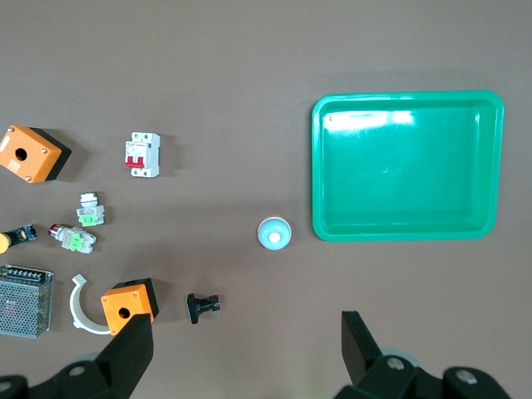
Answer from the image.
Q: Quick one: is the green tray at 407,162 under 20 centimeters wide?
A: No.
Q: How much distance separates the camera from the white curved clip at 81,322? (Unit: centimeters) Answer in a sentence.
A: The estimated depth of the white curved clip at 81,322 from the camera is 64.4 centimeters.
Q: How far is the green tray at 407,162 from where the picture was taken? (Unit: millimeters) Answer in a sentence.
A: The distance from the camera to the green tray at 407,162 is 596 millimeters.
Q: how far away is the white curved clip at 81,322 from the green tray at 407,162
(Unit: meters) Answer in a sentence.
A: The green tray at 407,162 and the white curved clip at 81,322 are 0.712 meters apart.
